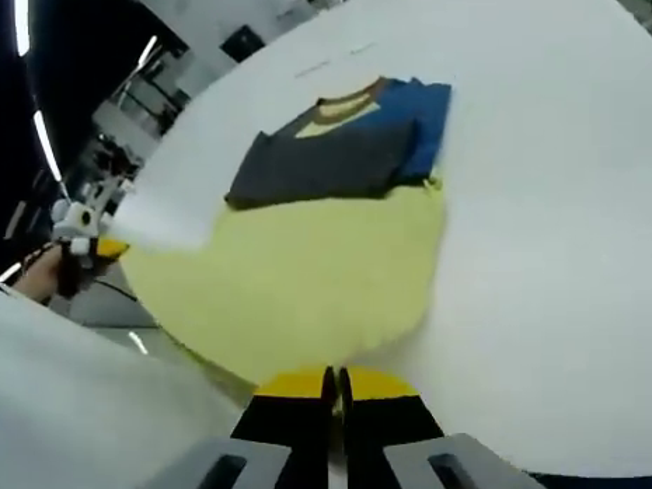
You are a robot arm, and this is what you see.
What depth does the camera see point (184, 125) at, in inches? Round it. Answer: approx. 56 inches
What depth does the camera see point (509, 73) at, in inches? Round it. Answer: approx. 10 inches
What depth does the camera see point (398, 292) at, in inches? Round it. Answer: approx. 9 inches
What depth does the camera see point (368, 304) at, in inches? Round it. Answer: approx. 9 inches
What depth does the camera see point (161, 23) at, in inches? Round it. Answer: approx. 101 inches
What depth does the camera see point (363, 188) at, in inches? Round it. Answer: approx. 11 inches
